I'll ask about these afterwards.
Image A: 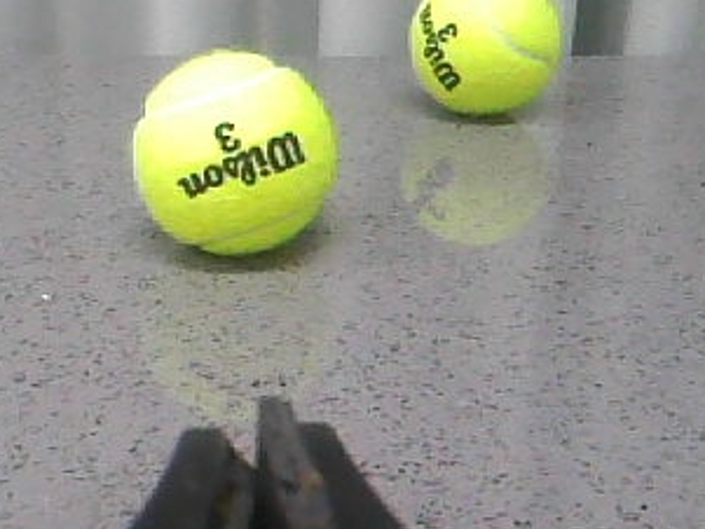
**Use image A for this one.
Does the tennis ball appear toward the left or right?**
left

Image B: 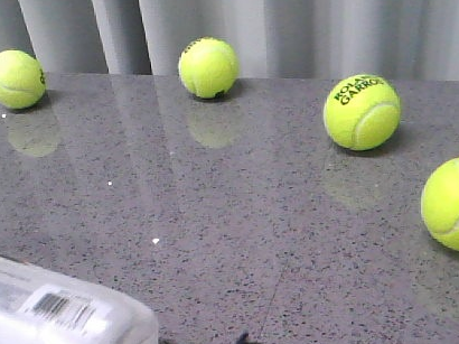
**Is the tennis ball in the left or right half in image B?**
right

